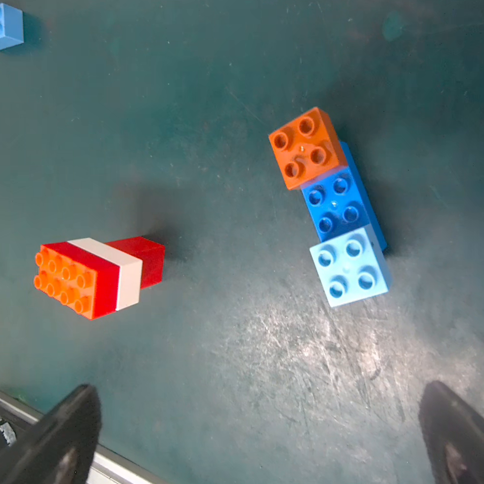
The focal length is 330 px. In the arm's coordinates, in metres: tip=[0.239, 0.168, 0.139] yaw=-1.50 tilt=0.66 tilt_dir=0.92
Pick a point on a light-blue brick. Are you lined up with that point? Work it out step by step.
Light-blue brick: pixel (349, 266)
Going straight down, the gripper lands at: (354, 296)
Offset right in the image ≈ 0.006 m
Offset up in the image ≈ 0.026 m
Image right, in the arm's axes = (cos(yaw), sin(yaw)) = (cos(-1.50), sin(-1.50)) = (0.071, -0.997)
Image up, in the arm's axes = (-sin(yaw), cos(yaw)) = (0.997, 0.071)
Move = offset right * image right + offset up * image up = 0.006 * (0.071, -0.997) + 0.026 * (0.997, 0.071) = (0.026, -0.004) m
Goal = tip + move = (0.239, 0.168) + (0.026, -0.004) = (0.265, 0.164) m
Distance to move = sqrt(0.026^2 + (-0.004)^2) = 0.026 m
Lined up (within 0.02 m)? 0.026 >= 0.02, so no
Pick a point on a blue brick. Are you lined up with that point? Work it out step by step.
Blue brick: pixel (337, 205)
Going straight down, the gripper lands at: (354, 296)
Offset right in the image ≈ -0.006 m
Offset up in the image ≈ 0.055 m
Image right, in the arm's axes = (cos(yaw), sin(yaw)) = (cos(-1.50), sin(-1.50)) = (0.071, -0.997)
Image up, in the arm's axes = (-sin(yaw), cos(yaw)) = (0.997, 0.071)
Move = offset right * image right + offset up * image up = -0.006 * (0.071, -0.997) + 0.055 * (0.997, 0.071) = (0.054, 0.010) m
Goal = tip + move = (0.239, 0.168) + (0.054, 0.010) = (0.293, 0.178) m
Distance to move = sqrt(0.054^2 + 0.010^2) = 0.055 m
Lined up (within 0.02 m)? 0.055 >= 0.02, so no
